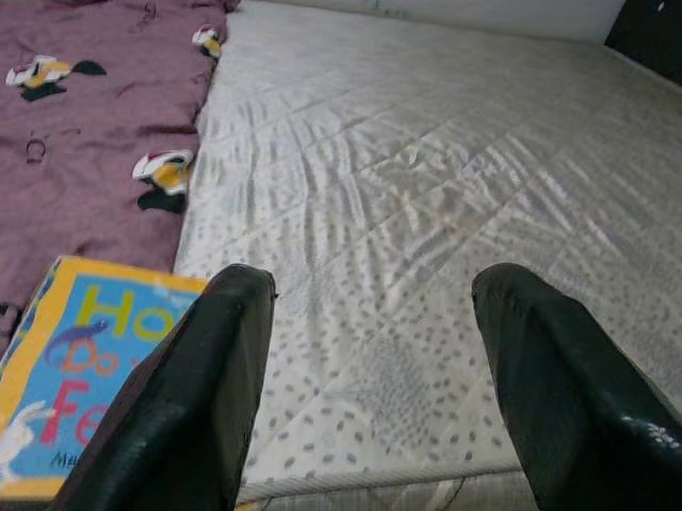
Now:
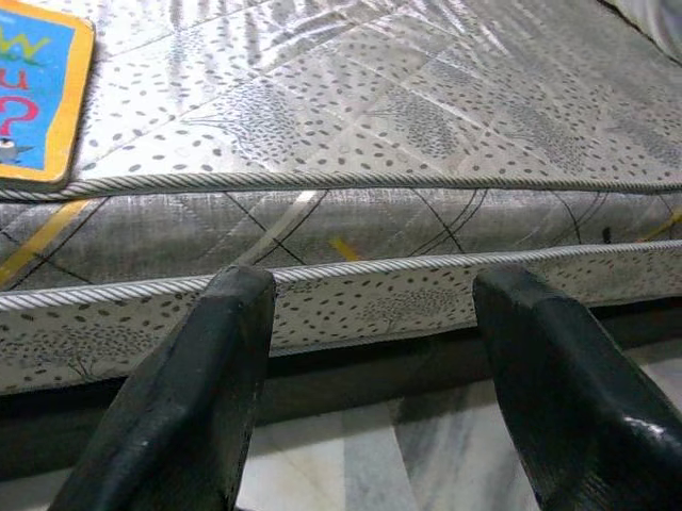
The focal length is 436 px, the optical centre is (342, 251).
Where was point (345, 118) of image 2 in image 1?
[470, 374]
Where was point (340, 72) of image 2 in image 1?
[459, 309]
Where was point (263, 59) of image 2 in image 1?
[388, 299]
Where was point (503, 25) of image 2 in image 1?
[609, 213]
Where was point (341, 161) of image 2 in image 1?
[472, 436]
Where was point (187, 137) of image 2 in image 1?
[331, 418]
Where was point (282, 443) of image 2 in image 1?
out of view
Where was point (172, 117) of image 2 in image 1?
[316, 391]
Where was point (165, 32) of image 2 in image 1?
[303, 275]
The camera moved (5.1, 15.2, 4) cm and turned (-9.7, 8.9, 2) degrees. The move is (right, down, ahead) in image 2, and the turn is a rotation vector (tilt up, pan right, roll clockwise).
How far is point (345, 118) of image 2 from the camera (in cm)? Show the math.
In image 1: (470, 374)
Lens distortion: small
With the camera's turn undone = (470, 374) rotated by (9.7, -8.9, -2) degrees = (399, 291)
Disparity in y = 291 − 118 = 173 px
Pixels from centre = 291 − 251 = 40 px
Depth = (focal length × move down − pixels from centre × move ahead) / disparity = (436 × 15.2 − 40 × 4) / 173 = (6627.2 − 160) / 173 = 6467.2 / 173 = 37.4 cm
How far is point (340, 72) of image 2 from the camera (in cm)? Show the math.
In image 1: (459, 309)
Lens distortion: small
With the camera's turn undone = (459, 309) rotated by (9.7, -8.9, -2) degrees = (389, 231)
Disparity in y = 231 − 72 = 159 px
Pixels from centre = 231 − 251 = -20 px
Depth = (focal length × move down − pixels from centre × move ahead) / disparity = (436 × 15.2 − (-20) × 4) / 159 = (6627.2 − (-80)) / 159 = 6707.2 / 159 = 42.2 cm
